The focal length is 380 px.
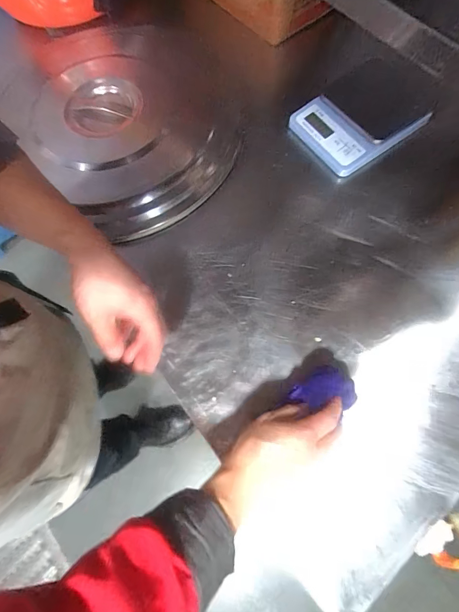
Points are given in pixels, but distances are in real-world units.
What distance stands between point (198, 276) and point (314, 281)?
0.609ft

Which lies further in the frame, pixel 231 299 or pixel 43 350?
pixel 231 299

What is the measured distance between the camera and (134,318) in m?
0.40

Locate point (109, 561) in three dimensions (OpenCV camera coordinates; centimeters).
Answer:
(-9.8, 20.1, 35.0)

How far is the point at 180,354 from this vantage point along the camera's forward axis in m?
0.58

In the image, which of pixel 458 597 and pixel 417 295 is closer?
pixel 417 295

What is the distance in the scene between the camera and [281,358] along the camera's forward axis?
57.6 centimetres

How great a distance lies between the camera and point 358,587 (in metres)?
0.53

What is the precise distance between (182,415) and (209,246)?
2.793 feet

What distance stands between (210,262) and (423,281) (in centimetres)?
34.0

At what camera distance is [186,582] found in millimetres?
361

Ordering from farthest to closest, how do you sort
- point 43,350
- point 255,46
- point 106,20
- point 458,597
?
point 458,597, point 255,46, point 106,20, point 43,350

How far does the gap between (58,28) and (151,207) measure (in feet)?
1.72

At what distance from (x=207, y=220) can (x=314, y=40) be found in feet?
1.76

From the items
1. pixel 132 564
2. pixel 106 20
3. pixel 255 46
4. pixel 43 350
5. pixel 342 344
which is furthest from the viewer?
pixel 255 46

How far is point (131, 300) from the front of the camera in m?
0.39

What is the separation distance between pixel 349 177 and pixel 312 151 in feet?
0.27

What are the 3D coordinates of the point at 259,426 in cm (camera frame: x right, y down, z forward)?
(3.4, 12.7, 45.2)

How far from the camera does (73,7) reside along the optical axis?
0.71 m

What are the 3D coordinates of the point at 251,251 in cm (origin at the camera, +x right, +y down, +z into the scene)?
(3.7, -9.8, 61.9)

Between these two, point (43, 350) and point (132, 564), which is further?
point (43, 350)

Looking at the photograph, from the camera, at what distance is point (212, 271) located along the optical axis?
2.009ft

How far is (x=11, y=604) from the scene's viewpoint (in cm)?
31.4
